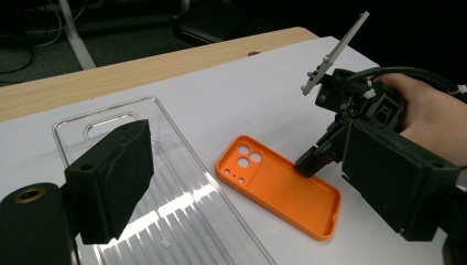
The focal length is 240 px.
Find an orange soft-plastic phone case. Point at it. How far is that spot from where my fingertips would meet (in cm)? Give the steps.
Where the fingertips would meet: at (254, 136), depth ≈ 11.2 cm
Orange soft-plastic phone case: at (302, 199), depth ≈ 29.5 cm
Forward = object depth - fingertip depth = 29.5 - 11.2 = 18.3 cm
Right of the fingertips ≈ 7.5 cm
Down from the fingertips ≈ 8.0 cm
Distance = √(forward² + right² + down²) = √(18.3² + 7.5² + 8.0²) = 21.3 cm
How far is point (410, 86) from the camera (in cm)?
22.7
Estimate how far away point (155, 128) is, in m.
0.321
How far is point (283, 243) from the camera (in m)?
0.256
